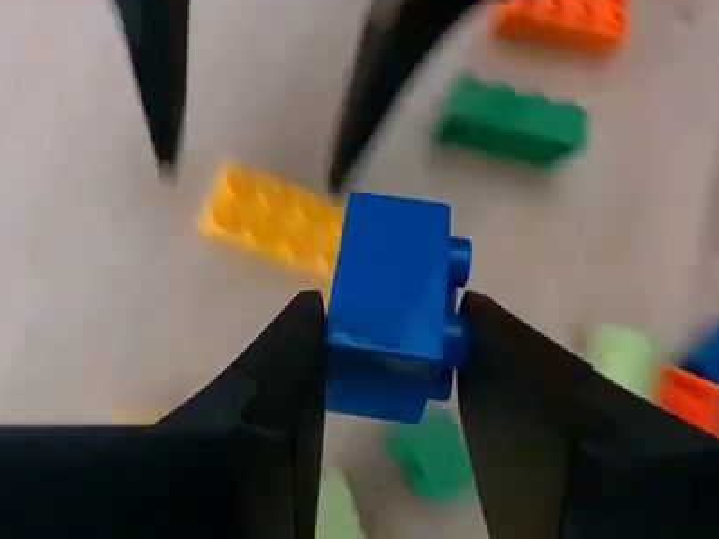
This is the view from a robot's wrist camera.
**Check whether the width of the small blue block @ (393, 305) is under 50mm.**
Yes.

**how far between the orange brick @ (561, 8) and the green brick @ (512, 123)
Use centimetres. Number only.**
7.9

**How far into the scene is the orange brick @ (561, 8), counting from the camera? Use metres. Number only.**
0.289

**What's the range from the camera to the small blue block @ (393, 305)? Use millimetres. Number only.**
98

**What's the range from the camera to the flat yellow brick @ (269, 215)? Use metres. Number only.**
0.243

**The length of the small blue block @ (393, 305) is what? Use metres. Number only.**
0.041

